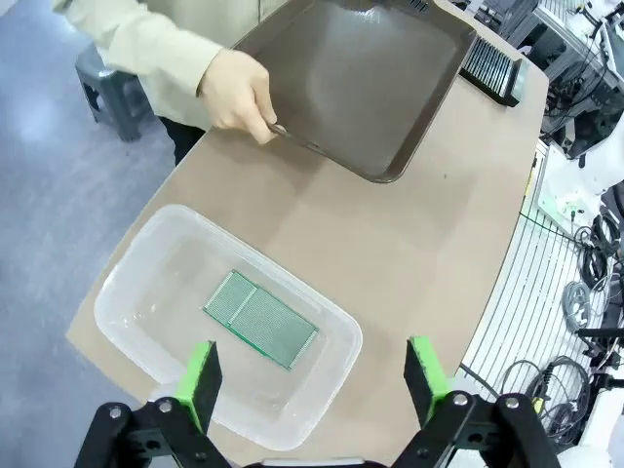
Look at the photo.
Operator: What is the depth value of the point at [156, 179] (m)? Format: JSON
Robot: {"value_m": 1.424}
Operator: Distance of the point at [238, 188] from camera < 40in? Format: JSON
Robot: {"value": true}
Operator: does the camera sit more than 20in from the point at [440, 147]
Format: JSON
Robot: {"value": true}
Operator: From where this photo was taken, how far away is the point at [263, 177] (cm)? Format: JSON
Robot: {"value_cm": 57.9}
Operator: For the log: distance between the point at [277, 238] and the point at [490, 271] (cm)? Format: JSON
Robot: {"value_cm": 40.4}
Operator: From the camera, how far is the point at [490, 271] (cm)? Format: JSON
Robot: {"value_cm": 61.2}
